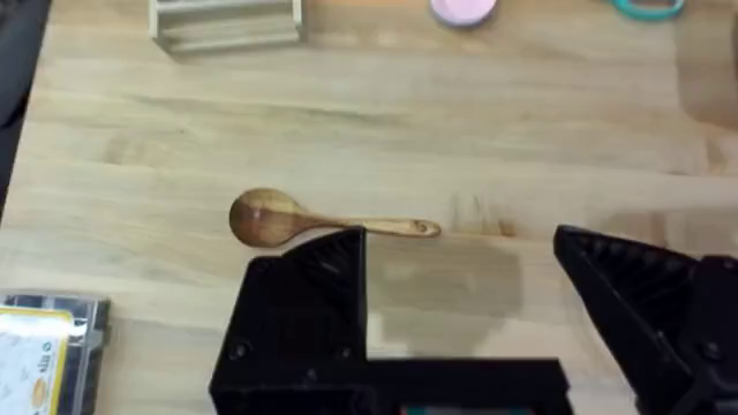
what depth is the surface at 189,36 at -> 53.0 centimeters
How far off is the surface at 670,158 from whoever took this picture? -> 48.2 centimeters
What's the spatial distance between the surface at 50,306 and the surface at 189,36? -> 35.9 centimeters
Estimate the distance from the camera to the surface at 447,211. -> 48.8 centimeters
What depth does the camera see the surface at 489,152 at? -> 49.5 centimeters
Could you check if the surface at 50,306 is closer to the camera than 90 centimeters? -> yes
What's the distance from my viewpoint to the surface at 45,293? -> 49.9 centimeters
